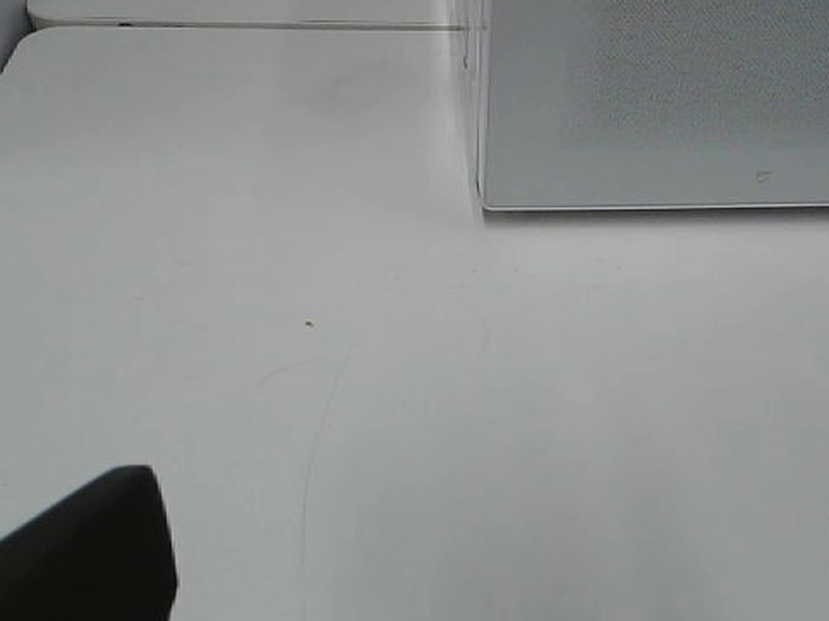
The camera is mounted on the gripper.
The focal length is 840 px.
Please find the distance between the white microwave at <651, 78> and the gripper's fingertips. -> approx. 397 mm
